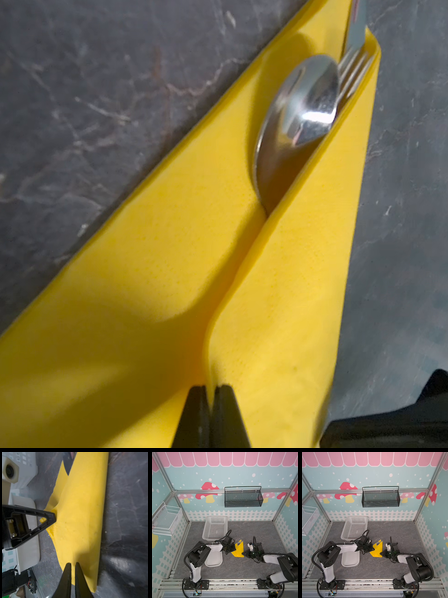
Aim at the spoon bowl at (297, 115) image vertical direction:
up
L/R of the spoon bowl at (297, 115) w.r.t. gripper:
right
distance camera to the spoon bowl at (297, 115) (cm):
9.6
